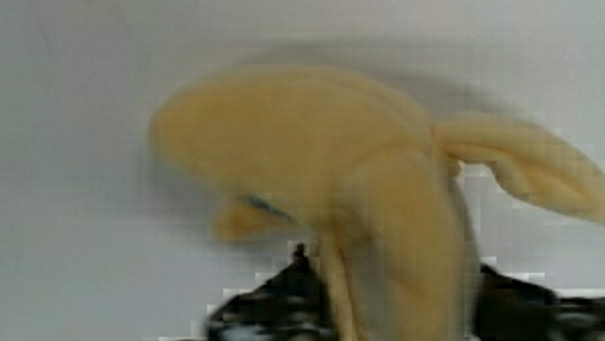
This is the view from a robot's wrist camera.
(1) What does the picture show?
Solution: It shows a blurry close-up of a soft, yellow-orange plush-like object against a pale background, with dark gripper parts below it.
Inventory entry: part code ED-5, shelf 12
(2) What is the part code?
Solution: ED-5
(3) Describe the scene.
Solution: A soft, yellow-orange object that looks like a plush toy is in front of a plain pale grey surface. It has a rounded body with floppy parts sticking out, and dark gripper parts are visible at the bottom edge. The picture is blurry.
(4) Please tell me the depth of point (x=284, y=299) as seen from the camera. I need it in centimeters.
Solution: 13.2 cm
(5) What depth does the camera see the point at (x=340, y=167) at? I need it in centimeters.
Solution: 16.3 cm
